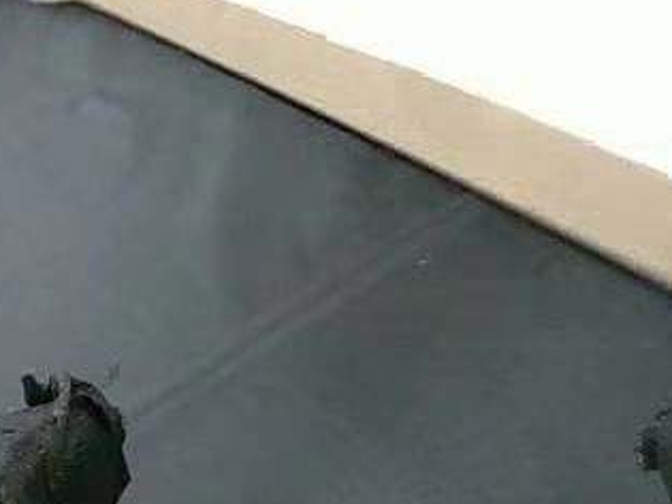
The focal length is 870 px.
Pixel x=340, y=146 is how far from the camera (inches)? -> 12.2 in.
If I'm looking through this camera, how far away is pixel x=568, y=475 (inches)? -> 6.9 in.
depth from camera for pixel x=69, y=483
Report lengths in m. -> 0.088 m.
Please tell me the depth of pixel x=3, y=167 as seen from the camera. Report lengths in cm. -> 33.7 cm.
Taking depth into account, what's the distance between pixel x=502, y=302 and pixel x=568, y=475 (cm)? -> 5.9 cm.
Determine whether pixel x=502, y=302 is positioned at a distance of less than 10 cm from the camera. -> No.
